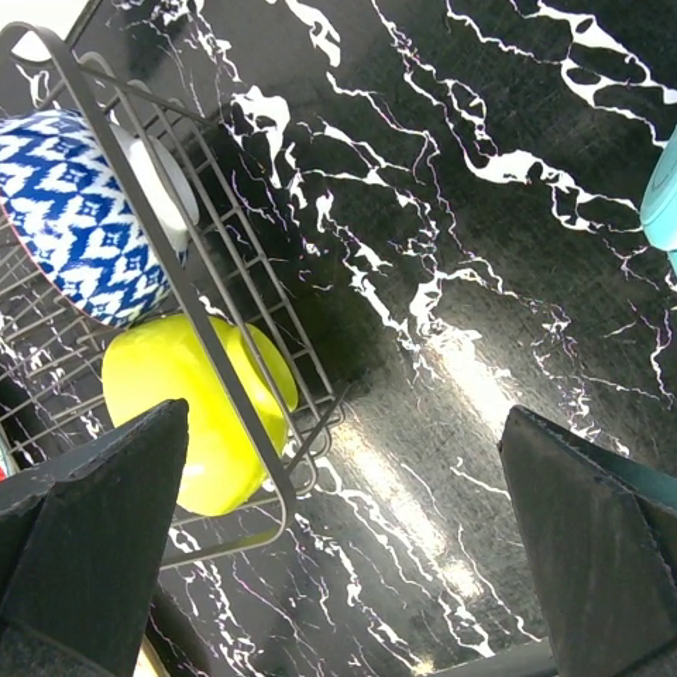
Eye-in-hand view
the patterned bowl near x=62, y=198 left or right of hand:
left
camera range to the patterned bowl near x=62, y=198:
22 cm
